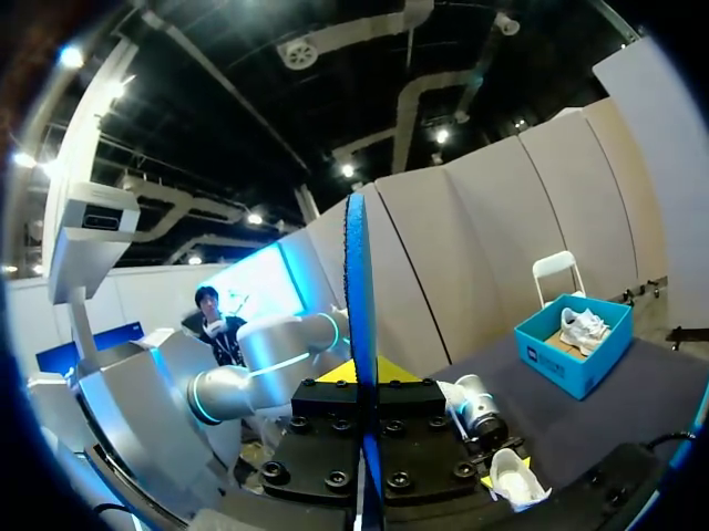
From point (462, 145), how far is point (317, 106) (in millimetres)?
3127

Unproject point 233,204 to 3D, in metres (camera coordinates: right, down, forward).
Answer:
(-2.936, -1.460, 4.230)

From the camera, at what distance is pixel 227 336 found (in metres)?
1.428

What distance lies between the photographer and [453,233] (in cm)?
182.0

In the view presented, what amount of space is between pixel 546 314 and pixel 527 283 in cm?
130.8

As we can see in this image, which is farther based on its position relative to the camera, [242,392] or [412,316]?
[412,316]

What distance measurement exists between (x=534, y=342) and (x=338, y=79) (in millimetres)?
4010

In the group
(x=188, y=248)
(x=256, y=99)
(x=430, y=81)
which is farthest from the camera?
(x=188, y=248)

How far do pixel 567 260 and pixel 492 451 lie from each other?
1888mm

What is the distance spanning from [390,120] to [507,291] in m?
3.957

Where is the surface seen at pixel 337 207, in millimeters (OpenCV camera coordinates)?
(-273, -539, 1876)

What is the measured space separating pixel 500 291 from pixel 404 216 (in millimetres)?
1130

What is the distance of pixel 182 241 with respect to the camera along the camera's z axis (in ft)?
12.533

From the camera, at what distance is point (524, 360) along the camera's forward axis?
2.241 ft

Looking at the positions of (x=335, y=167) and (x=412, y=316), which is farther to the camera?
(x=335, y=167)

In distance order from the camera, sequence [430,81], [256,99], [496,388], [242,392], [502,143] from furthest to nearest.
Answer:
[430,81] → [256,99] → [502,143] → [496,388] → [242,392]

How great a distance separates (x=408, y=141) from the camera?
460.2 centimetres

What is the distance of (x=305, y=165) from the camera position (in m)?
4.340

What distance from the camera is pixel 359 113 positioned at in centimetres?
357.3

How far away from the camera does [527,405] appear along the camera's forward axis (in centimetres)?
49.2

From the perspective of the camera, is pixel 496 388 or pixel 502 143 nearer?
pixel 496 388

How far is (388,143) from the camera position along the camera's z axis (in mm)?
4520

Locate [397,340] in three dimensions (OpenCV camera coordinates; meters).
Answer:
(0.221, 0.558, 1.843)
